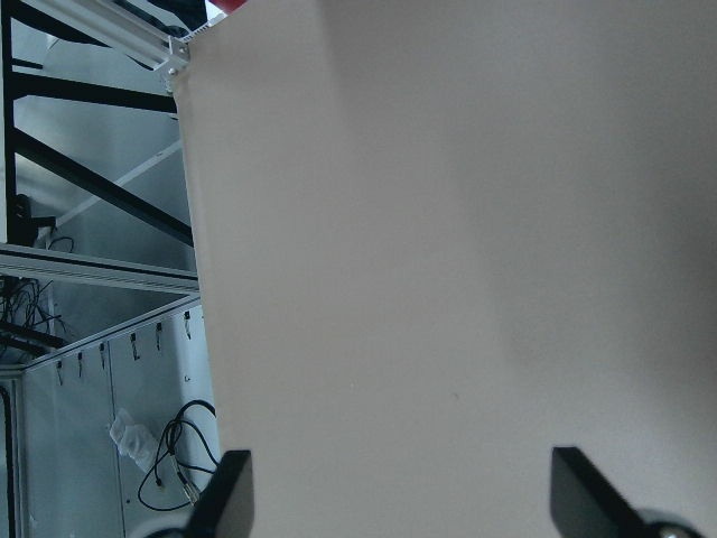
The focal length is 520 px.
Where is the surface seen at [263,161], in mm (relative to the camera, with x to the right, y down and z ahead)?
(-97, -113, 533)

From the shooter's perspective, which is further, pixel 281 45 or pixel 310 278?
pixel 281 45

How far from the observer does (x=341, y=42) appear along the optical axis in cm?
50.0

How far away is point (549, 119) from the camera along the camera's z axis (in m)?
0.394

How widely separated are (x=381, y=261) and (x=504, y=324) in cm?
11.8

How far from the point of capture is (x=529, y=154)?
0.397 meters

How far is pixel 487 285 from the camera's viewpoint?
0.397 meters

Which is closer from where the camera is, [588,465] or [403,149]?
[588,465]

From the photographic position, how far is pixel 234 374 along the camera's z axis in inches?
20.08

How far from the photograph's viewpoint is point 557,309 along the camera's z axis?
369mm

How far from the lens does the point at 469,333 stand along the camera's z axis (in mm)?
398

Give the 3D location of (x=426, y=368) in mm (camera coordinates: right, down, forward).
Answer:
(53, 76, 412)

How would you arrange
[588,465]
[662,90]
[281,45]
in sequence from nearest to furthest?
[588,465], [662,90], [281,45]

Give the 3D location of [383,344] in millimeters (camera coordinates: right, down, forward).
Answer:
(21, 60, 434)

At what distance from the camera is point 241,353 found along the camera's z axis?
0.511 m

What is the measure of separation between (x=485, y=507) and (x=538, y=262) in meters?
0.180

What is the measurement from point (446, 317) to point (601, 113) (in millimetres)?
187

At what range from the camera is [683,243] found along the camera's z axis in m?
0.336

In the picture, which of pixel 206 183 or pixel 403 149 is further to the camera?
pixel 206 183

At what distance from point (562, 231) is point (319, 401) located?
9.63 inches

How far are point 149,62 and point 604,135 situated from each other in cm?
46.2

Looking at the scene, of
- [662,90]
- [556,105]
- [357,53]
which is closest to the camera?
[662,90]

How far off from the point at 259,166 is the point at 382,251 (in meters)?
0.175
